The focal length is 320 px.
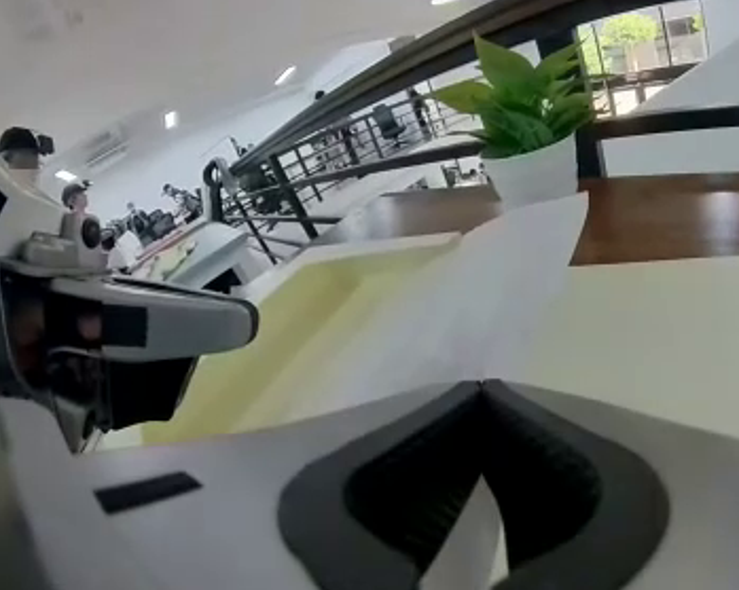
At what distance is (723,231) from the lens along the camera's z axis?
155 mm

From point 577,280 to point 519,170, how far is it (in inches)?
4.70

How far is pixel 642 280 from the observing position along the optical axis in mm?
177

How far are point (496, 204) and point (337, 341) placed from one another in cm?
28.5

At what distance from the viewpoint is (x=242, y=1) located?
3005 mm

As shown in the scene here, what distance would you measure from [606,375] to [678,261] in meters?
0.118

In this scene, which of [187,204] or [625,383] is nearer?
[625,383]

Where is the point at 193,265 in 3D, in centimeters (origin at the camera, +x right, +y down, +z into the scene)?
(-57.6, -7.8, 106.2)

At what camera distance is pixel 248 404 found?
327 millimetres

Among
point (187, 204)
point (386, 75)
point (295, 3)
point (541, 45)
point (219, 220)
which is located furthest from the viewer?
point (187, 204)

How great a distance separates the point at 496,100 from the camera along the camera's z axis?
0.248m

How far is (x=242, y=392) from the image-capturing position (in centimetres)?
33.3

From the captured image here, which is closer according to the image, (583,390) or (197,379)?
(583,390)

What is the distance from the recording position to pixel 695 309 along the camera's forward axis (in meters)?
0.136

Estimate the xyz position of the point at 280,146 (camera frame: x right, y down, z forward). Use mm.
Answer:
(-389, -579, 1258)

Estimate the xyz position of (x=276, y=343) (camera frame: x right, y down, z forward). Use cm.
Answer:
(-9.8, 5.2, 35.8)

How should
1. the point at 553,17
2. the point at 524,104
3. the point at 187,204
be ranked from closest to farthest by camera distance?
the point at 524,104
the point at 553,17
the point at 187,204

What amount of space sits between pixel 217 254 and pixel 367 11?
176.95 inches

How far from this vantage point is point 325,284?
39.2cm

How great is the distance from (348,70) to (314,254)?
5683mm

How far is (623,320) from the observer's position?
0.550 feet

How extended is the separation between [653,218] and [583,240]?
75mm
